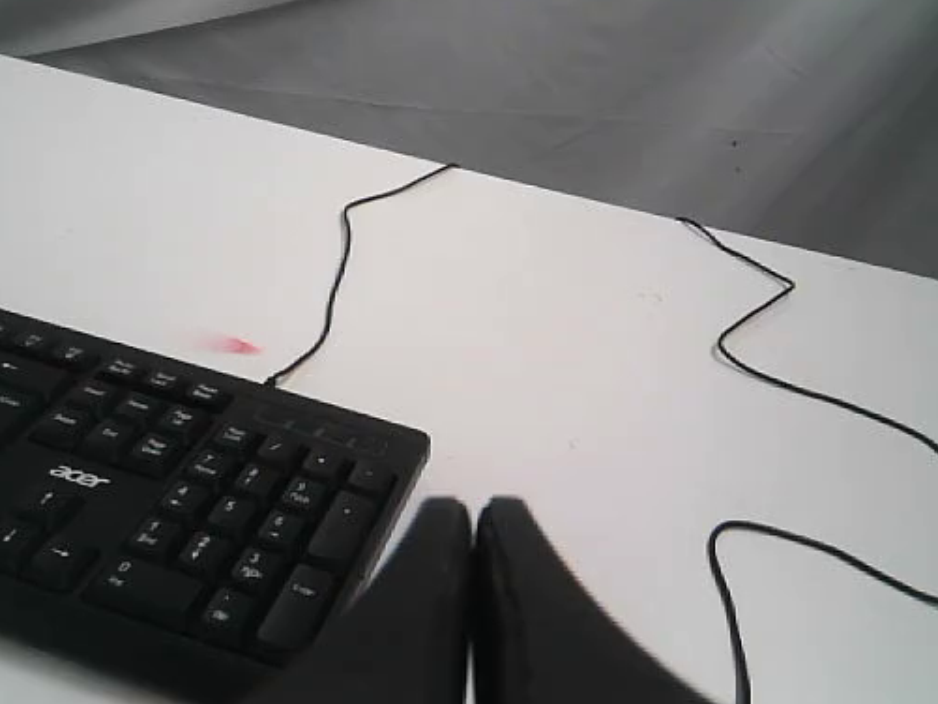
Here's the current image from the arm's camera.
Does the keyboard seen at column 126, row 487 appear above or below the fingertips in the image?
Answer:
above
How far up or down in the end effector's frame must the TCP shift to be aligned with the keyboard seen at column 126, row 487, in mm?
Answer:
down 90 millimetres
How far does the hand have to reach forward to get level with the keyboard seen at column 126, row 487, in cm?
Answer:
20.1 centimetres
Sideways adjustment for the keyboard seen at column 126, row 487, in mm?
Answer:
left 122 millimetres
